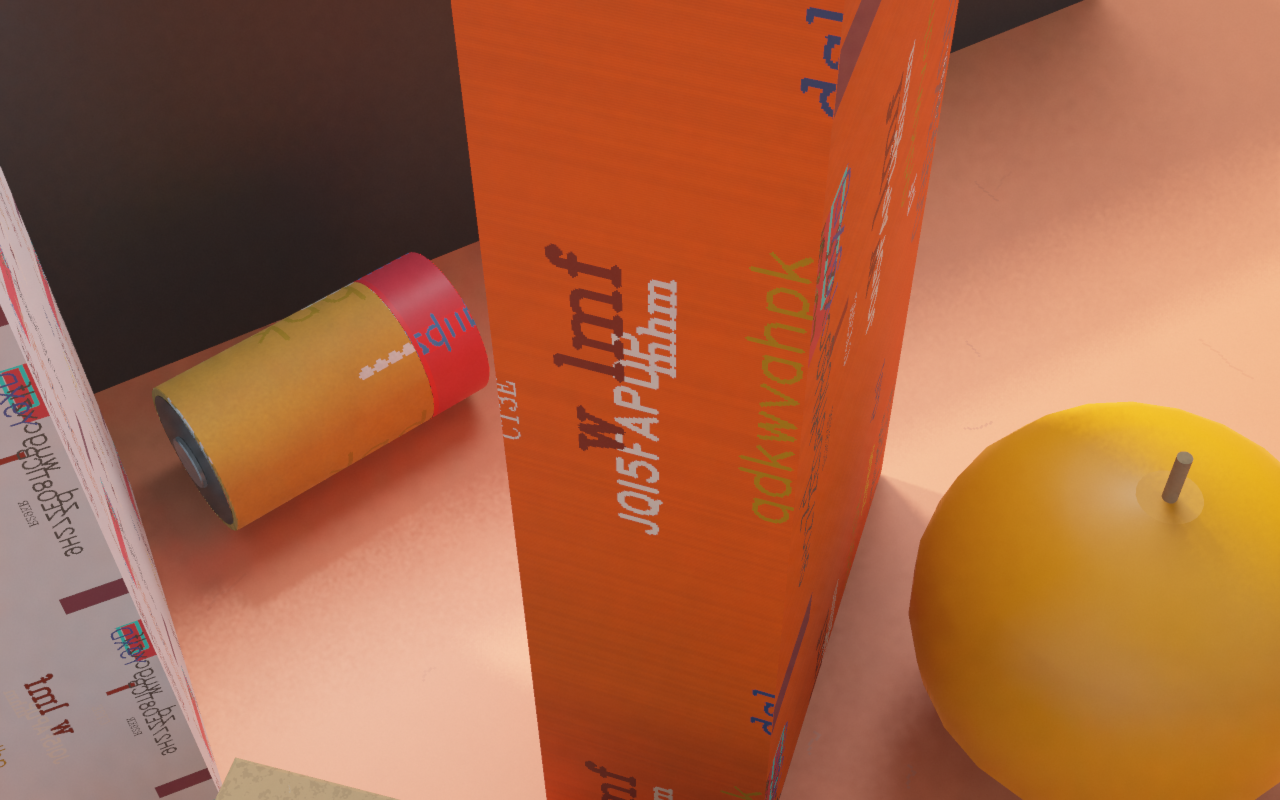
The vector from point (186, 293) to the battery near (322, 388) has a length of 5.2 centimeters.
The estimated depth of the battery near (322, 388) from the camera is 33.3 centimeters.
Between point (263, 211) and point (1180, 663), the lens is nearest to point (1180, 663).
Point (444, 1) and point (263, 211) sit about 6.0 centimeters from each other.
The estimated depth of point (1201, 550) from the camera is 26.1 centimeters.
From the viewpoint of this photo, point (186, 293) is 36.5 centimeters away.
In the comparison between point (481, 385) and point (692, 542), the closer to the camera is point (692, 542).
